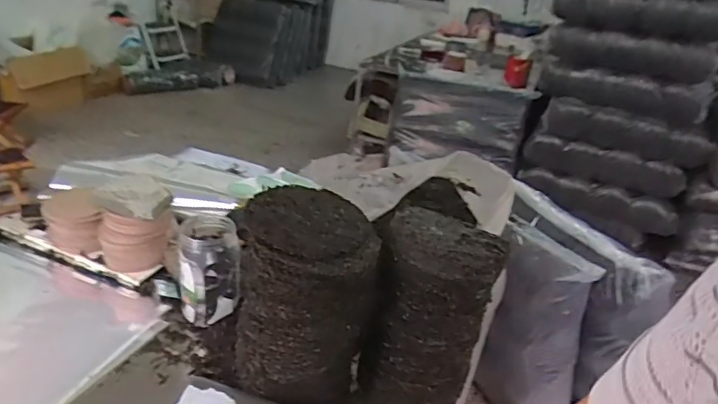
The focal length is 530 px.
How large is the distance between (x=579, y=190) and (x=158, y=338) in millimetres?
2316

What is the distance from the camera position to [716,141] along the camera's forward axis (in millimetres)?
2361

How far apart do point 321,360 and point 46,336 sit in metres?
0.624

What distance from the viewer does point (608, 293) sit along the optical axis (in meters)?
1.288

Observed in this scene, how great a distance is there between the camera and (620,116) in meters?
2.598

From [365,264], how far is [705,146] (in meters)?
2.249

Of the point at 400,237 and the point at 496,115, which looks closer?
the point at 400,237

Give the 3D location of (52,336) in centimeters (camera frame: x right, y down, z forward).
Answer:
(-63.0, 27.7, 108.4)

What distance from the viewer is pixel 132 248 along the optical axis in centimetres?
118.8

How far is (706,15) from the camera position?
2337mm

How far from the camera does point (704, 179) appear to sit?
2374 mm

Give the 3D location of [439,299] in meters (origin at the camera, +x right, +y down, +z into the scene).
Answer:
(0.129, 0.157, 0.847)

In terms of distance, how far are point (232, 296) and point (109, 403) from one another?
0.289m

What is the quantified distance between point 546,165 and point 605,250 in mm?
1532

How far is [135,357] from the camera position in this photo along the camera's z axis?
1015 mm

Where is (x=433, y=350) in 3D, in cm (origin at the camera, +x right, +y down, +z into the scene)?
(12.6, 25.1, 89.1)

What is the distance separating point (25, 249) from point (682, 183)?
2.610m

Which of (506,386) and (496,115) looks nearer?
(506,386)

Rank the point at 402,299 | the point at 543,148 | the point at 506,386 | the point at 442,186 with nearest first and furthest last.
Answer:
the point at 402,299 < the point at 442,186 < the point at 506,386 < the point at 543,148

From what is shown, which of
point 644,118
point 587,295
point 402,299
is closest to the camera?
point 402,299

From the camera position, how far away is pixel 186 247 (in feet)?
3.384

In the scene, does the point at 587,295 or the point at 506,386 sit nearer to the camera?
the point at 587,295

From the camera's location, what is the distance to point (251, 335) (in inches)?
33.78
